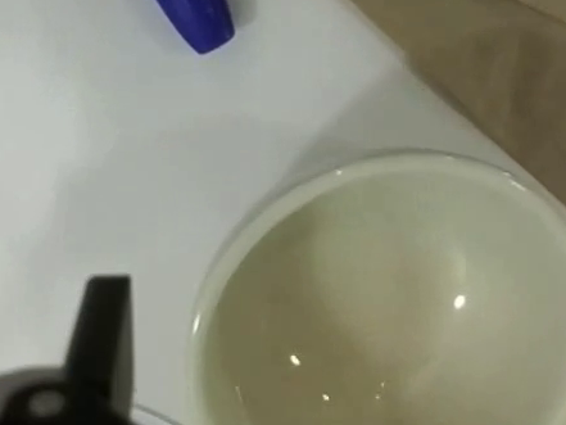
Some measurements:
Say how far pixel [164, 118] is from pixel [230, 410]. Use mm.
Around 105 mm.
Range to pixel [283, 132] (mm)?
I'd say 333 mm.
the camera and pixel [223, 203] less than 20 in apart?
Yep.
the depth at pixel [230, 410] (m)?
It's 0.333 m away.
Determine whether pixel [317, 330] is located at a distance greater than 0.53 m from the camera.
Nope.
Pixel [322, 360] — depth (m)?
That's 0.358 m.
